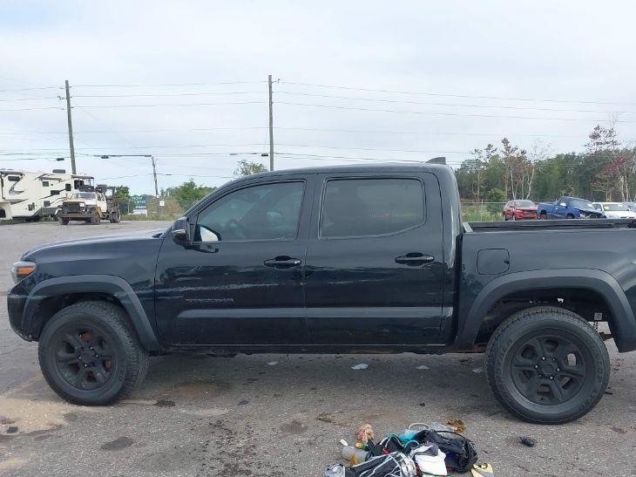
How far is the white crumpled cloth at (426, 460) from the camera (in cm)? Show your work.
Opposite edges: (410, 455), (445, 455)
True size ≈ 20.3 cm
Apparent size = 445 − 410 = 35 px
Focal length ≈ 570 px
Depth = focal length × true size / apparent size = 570 × 20.3 / 35 = 330.6 cm
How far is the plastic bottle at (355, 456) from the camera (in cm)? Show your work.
Opposite edges: (341, 447), (369, 456)
True size ≈ 18.3 cm
Apparent size = √((369 − 341)² + (456 − 447)²) = 29 px
Depth = focal length × true size / apparent size = 570 × 18.3 / 29 = 359.7 cm
